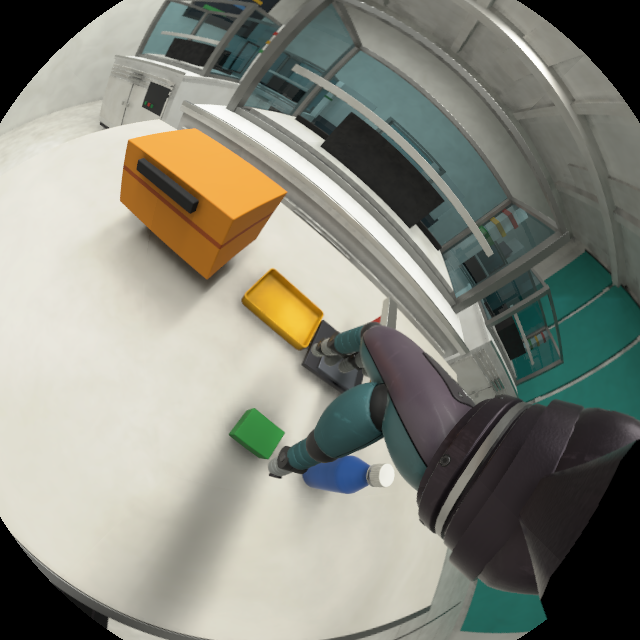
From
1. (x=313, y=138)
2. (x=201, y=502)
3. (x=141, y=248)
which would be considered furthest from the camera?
(x=313, y=138)

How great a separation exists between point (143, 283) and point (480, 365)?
2536 millimetres

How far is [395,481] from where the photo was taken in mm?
411

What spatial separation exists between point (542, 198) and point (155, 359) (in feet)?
22.206

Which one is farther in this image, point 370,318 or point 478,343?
point 478,343

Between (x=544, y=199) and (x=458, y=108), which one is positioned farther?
(x=544, y=199)

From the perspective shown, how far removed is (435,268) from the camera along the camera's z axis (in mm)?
1039

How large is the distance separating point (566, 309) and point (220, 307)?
5.681 m

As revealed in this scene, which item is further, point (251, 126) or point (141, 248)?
point (251, 126)

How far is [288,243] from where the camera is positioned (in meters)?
0.565

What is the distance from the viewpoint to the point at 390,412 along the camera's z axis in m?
0.081

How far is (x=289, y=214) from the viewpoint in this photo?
25.08 inches

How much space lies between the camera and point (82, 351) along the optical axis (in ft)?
0.608

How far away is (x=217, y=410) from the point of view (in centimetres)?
28.6

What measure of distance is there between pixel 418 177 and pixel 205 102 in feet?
6.483

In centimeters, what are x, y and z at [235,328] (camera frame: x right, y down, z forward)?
(-14.4, 1.4, 36.7)

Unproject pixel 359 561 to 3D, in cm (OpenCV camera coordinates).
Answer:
(7.8, 47.5, 25.7)

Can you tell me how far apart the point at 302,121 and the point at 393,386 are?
1.586m

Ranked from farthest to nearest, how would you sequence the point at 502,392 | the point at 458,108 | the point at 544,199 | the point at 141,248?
the point at 544,199
the point at 458,108
the point at 502,392
the point at 141,248

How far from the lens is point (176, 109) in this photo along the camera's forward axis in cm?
98.6

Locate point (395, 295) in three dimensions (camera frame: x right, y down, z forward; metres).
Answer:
(0.301, -0.098, 0.865)

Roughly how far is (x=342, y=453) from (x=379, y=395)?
0.126ft

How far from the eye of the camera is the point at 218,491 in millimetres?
225
